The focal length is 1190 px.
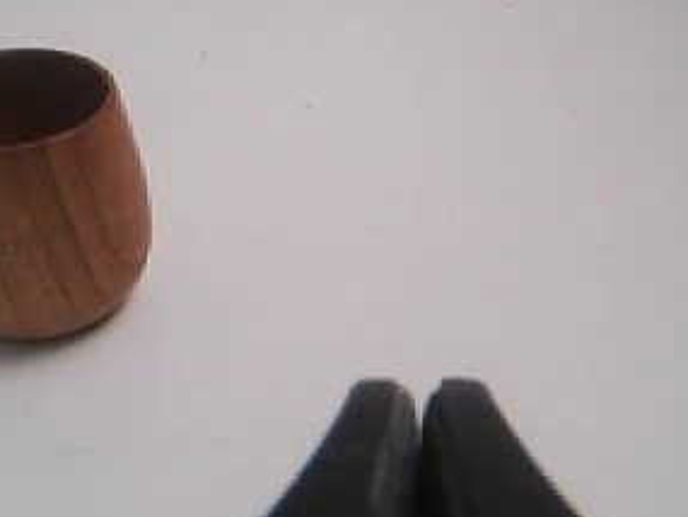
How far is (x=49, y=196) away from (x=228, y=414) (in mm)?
86

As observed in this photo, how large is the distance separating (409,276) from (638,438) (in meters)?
0.104

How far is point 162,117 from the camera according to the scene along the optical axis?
1.701 ft

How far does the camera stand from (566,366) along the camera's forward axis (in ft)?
1.276

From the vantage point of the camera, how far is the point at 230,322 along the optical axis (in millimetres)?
408

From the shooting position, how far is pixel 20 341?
400 millimetres

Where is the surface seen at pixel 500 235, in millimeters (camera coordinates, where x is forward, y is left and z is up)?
(448, -59, 9)

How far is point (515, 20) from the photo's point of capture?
23.46 inches

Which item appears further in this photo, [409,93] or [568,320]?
[409,93]

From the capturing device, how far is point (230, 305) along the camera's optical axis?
0.415 m

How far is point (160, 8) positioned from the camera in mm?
607

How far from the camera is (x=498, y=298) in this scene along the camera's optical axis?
0.417 metres

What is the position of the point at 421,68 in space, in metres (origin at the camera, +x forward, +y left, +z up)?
(0.555, -0.036, 0.089)

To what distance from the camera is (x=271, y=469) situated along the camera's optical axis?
13.92 inches

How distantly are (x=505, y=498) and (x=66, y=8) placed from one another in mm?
555

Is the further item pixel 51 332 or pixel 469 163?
pixel 469 163

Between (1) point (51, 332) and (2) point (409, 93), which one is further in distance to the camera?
(2) point (409, 93)

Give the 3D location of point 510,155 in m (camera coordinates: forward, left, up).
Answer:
(0.493, -0.070, 0.043)

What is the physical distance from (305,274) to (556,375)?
9.9 centimetres

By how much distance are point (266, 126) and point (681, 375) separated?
214 millimetres

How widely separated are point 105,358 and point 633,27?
334 millimetres
